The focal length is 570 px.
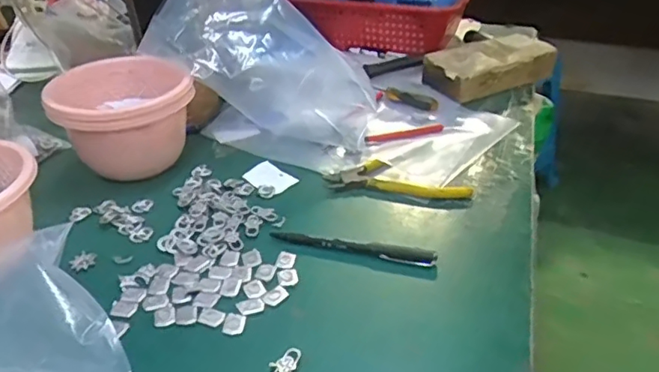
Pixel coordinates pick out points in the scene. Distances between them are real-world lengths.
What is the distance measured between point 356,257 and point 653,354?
130.8cm

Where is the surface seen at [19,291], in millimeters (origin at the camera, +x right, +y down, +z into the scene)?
(-218, 74, 399)

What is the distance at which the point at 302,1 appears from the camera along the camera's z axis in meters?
0.94

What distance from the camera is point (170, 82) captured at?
2.215ft

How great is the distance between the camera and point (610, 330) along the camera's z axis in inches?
60.20

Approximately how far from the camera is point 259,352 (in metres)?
0.41

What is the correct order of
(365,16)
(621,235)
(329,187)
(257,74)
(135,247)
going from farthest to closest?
(621,235) → (365,16) → (257,74) → (329,187) → (135,247)

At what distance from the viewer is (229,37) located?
24.89 inches

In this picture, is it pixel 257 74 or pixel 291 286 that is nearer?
pixel 291 286

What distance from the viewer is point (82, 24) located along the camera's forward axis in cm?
86.8

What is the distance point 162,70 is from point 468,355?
470mm

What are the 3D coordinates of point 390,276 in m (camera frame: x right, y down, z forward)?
(0.053, 0.078, 0.489)

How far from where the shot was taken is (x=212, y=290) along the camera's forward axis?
0.47m

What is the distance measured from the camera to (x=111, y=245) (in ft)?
1.73

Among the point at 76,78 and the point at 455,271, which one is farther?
the point at 76,78

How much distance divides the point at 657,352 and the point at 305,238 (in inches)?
52.71

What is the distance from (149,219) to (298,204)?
14.9cm

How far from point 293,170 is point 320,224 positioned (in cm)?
11.4

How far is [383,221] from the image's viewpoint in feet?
1.84

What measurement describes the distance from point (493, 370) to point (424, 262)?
0.377 feet

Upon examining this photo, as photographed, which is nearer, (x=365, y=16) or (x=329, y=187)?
(x=329, y=187)

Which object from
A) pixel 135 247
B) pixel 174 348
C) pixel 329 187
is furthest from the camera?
pixel 329 187

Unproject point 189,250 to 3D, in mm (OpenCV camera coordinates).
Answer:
(-129, 59, 519)
